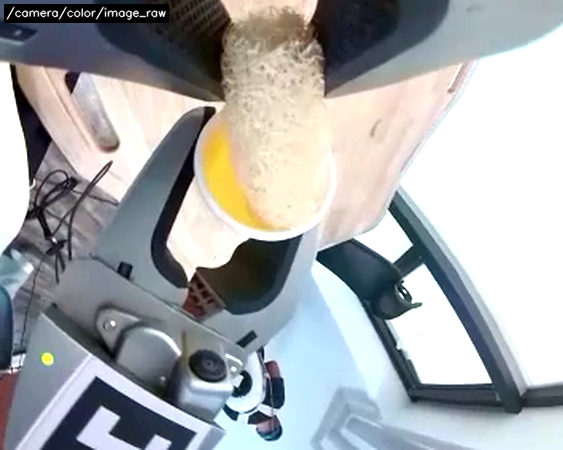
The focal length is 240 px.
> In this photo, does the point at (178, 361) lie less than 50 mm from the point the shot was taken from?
nope
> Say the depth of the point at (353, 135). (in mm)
445 mm
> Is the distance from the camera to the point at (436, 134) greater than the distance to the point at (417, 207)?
nope
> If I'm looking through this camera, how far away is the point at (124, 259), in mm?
92 mm
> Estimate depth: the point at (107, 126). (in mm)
243 mm
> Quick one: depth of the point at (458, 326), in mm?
982 mm
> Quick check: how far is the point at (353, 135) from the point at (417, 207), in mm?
854 mm
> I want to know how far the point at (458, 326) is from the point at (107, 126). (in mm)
1458 mm
